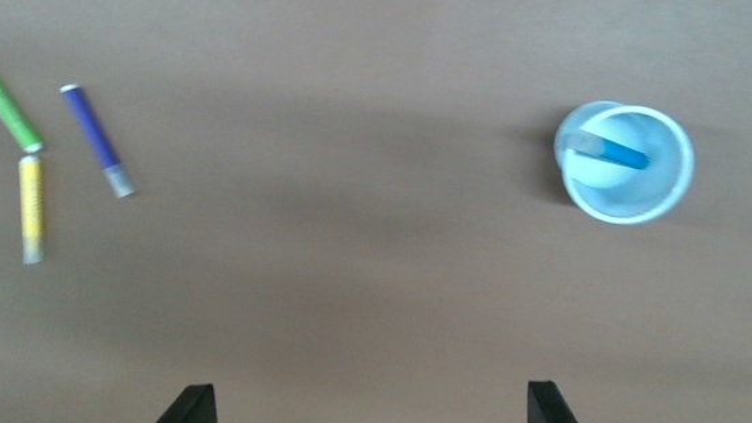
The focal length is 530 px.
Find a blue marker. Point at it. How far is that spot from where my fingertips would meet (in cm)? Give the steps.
Where the fingertips would meet: at (372, 390), depth ~ 16.4 cm
Blue marker: at (74, 94), depth ~ 56.6 cm
Ahead = object depth - fingertip depth = 56.6 - 16.4 = 40.2 cm
Right of the fingertips ~ -34.9 cm
Down from the fingertips ~ -17.2 cm
Straight-line distance = sqrt(ahead**2 + right**2 + down**2) = sqrt(40.2**2 + (-34.9)**2 + (-17.2)**2) = 55.9 cm
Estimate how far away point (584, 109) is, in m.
0.47
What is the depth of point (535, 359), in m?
0.55
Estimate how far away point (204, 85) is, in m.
0.55
